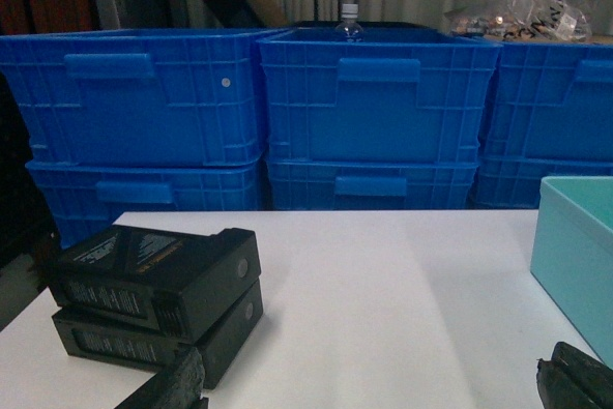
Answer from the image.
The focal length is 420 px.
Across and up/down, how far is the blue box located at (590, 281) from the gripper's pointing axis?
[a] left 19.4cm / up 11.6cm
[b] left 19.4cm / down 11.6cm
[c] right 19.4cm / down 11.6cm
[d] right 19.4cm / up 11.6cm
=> [c] right 19.4cm / down 11.6cm
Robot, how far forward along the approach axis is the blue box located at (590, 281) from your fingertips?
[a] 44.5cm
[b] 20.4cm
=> [b] 20.4cm
